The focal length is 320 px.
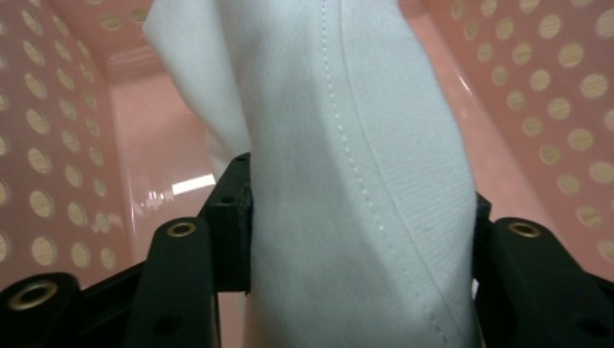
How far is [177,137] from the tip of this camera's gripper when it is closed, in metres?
0.094

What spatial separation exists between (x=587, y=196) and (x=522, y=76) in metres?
0.059

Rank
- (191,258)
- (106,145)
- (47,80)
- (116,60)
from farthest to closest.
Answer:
(116,60) > (106,145) > (47,80) > (191,258)

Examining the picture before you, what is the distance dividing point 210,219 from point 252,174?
0.67 inches

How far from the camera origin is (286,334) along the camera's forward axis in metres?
0.071

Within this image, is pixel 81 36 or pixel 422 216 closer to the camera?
pixel 422 216

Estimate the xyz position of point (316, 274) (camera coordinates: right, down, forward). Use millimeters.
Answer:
(2, 22, 68)

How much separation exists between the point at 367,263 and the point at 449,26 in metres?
0.169

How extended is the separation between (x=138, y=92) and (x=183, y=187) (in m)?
0.062

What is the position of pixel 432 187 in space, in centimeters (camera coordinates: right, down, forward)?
(2.8, 0.3, 6.9)

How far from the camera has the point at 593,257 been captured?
0.136 metres

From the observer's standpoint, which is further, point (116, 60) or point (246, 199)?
point (116, 60)

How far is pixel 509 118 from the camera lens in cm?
15.7

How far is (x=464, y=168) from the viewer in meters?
0.075

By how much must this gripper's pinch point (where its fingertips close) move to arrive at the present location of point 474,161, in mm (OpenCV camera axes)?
(76, -8, 50)

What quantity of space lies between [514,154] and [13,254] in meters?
0.202

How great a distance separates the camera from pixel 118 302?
0.221 ft

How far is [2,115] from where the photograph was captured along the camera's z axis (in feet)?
0.302

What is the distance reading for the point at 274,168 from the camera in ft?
0.256

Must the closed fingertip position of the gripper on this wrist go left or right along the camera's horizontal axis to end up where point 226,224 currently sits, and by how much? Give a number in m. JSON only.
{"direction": "left", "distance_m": 0.029}

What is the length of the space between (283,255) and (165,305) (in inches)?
1.11

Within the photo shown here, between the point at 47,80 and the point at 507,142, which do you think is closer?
the point at 47,80

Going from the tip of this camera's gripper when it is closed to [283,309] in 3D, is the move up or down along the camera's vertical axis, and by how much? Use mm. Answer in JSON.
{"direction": "down", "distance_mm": 29}

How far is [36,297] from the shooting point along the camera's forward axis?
0.180ft

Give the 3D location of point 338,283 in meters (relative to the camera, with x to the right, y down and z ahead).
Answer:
(0.006, 0.023, 0.065)

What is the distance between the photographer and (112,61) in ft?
0.570

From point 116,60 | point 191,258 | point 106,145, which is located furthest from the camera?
point 116,60
